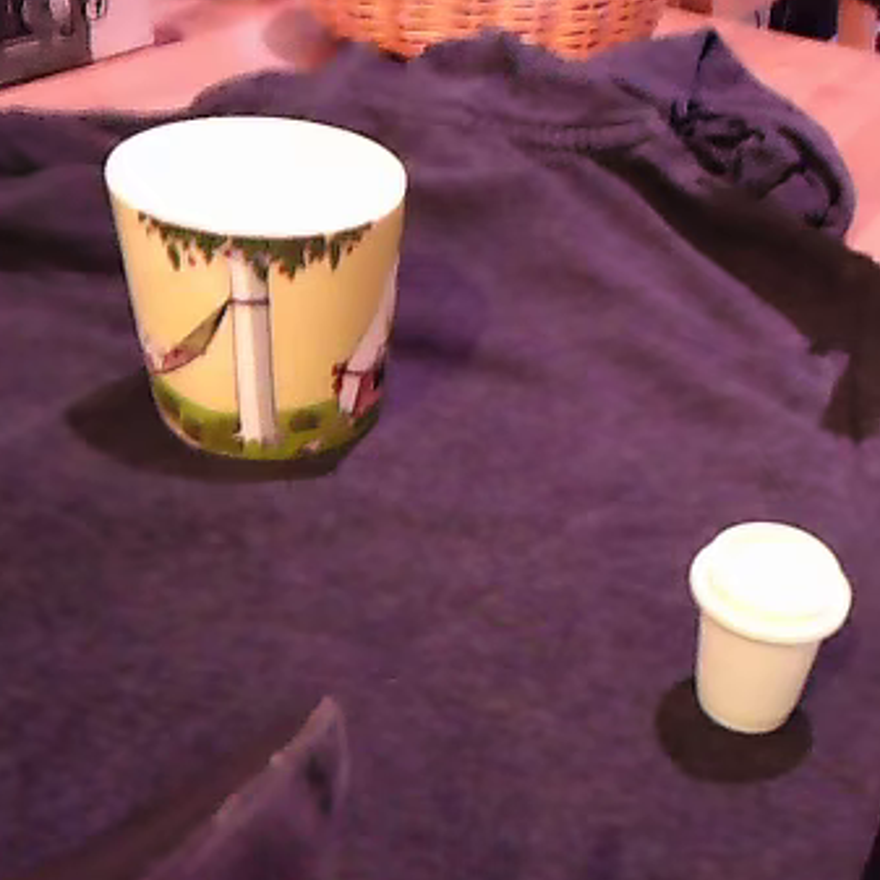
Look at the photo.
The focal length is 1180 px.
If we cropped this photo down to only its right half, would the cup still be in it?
no
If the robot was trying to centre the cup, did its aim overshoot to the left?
no
